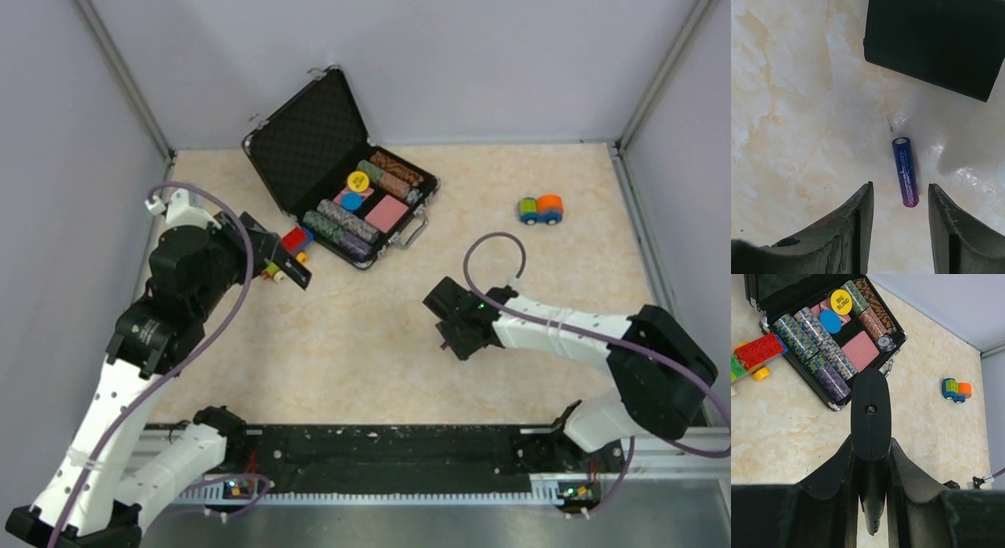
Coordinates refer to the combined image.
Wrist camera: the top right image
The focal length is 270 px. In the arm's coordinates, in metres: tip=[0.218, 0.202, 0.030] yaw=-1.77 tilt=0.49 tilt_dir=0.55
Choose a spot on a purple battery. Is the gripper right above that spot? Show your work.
Purple battery: pixel (905, 171)
Spot straight below the gripper: (906, 179)
Gap right in the image ≈ -0.001 m
Gap up in the image ≈ 0.006 m
Image right, in the arm's axes = (cos(yaw), sin(yaw)) = (cos(-1.77), sin(-1.77)) = (-0.198, -0.980)
Image up, in the arm's axes = (-sin(yaw), cos(yaw)) = (0.980, -0.198)
Move = gap right * image right + gap up * image up = -0.001 * (-0.198, -0.980) + 0.006 * (0.980, -0.198) = (0.006, 0.000) m
Goal = tip + move = (0.218, 0.202) + (0.006, 0.000) = (0.224, 0.202) m
Distance to move = sqrt(0.006^2 + 0.000^2) = 0.006 m
Lined up (within 0.02 m)? 0.006 < 0.02, so yes
